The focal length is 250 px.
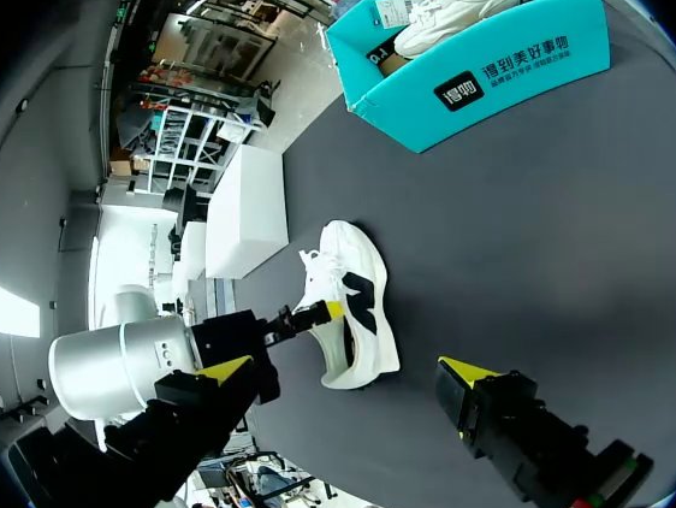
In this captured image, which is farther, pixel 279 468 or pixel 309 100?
pixel 309 100

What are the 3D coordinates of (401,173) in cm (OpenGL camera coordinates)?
(10.6, 13.7, -40.5)

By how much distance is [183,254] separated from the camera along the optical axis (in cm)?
154.1

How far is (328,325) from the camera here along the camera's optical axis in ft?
1.326

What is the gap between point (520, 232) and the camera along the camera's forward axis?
0.837 feet

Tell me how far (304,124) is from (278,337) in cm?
241.9

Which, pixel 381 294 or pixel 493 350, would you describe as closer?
pixel 493 350

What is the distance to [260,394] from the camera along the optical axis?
0.795ft

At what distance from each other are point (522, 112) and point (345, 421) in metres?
0.642

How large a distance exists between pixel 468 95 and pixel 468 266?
232mm

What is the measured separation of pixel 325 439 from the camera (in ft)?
1.614

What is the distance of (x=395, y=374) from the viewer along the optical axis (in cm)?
37.7

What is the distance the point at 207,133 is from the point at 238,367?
394.4cm

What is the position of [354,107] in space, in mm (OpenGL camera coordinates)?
(18, 180, -273)

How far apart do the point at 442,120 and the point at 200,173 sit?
16.974ft

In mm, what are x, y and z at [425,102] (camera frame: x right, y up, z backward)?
(109, 195, -268)

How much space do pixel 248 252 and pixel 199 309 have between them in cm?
132.3

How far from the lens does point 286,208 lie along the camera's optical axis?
682 mm

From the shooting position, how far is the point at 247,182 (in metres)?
0.621

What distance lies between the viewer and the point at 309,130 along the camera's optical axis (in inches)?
25.19

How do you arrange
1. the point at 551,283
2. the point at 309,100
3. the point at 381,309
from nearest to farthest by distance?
the point at 551,283
the point at 381,309
the point at 309,100

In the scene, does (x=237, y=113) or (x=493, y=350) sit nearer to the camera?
(x=493, y=350)

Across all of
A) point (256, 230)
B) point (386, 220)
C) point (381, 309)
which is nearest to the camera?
point (381, 309)
